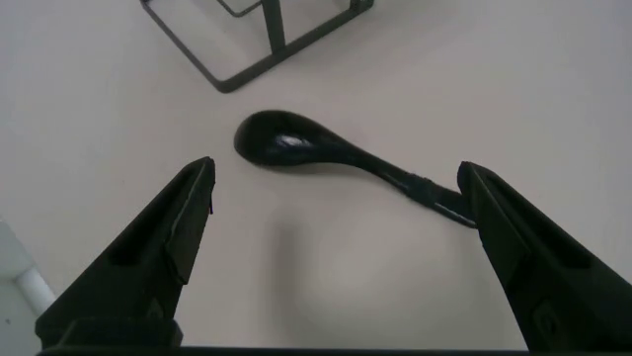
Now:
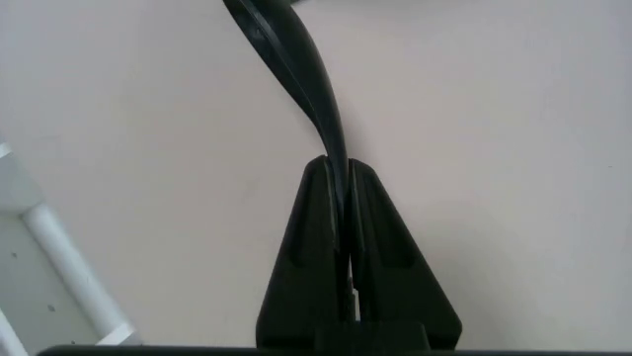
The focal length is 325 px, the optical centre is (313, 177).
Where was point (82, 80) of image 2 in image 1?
[68, 157]
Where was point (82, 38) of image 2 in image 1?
[68, 118]
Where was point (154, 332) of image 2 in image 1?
out of view
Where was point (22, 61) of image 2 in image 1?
[14, 145]
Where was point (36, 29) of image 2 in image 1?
[26, 114]
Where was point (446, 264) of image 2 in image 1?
[416, 298]
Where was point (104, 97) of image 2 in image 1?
[88, 170]
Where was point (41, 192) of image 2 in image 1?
[31, 265]
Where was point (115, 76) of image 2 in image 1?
[98, 150]
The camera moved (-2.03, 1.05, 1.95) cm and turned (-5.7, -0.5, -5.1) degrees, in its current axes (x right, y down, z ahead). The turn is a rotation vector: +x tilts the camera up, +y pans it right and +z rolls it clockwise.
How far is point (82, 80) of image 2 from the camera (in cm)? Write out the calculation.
In image 1: (68, 157)
Lens distortion: small
With the camera's turn undone = (68, 157) rotated by (5.7, 0.5, 5.1) degrees = (73, 103)
Disparity in y = 103 - 80 = 23 px
Pixels from centre = 103 - 177 = -74 px
Depth = (focal length * move down - pixels from centre * move ahead) / disparity = (325 * 1.05 - (-74) * 1.95) / 23 = (341.25 - (-144.3)) / 23 = 485.55 / 23 = 21.1 cm
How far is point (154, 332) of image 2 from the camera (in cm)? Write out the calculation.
In image 1: out of view, so can't triangulate
Estimated depth: about 17.3 cm
